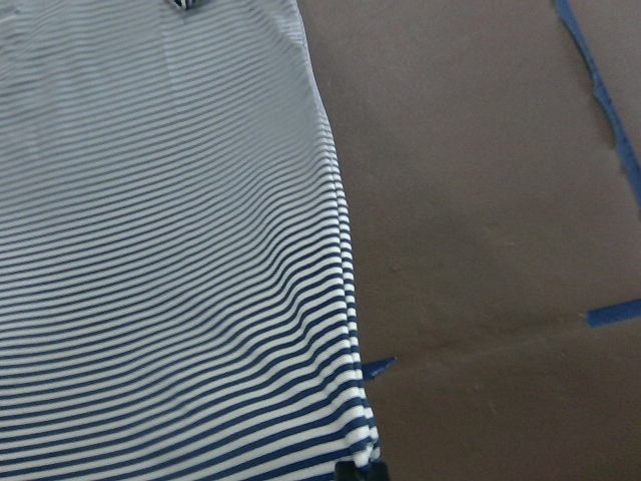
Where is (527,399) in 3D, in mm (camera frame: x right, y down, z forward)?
(113, 88, 255)

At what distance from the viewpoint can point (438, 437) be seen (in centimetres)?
25.6

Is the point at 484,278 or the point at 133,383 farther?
the point at 484,278

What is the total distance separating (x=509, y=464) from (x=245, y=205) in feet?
0.672

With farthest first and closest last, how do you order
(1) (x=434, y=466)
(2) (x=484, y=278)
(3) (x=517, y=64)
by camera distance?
(3) (x=517, y=64)
(2) (x=484, y=278)
(1) (x=434, y=466)

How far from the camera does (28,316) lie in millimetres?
256

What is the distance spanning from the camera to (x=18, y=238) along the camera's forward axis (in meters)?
0.286

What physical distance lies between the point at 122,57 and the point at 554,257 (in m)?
0.325

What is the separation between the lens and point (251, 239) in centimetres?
26.3

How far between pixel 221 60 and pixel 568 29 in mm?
238

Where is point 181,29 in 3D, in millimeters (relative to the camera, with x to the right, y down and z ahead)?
(-103, -155, 342)

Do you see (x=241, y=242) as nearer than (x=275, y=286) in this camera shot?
No

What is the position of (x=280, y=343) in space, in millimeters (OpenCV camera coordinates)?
(-19, 50, 221)

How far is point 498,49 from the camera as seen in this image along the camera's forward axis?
0.313m

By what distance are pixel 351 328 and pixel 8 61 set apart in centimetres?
33.8

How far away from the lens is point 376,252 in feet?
0.943

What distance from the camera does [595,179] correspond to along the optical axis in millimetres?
282

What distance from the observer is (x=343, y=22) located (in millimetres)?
334

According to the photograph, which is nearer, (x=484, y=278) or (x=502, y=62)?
(x=484, y=278)

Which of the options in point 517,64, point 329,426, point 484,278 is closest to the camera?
point 329,426

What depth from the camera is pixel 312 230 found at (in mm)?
245

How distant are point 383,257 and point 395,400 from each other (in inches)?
3.30

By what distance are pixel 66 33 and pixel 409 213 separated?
0.290m
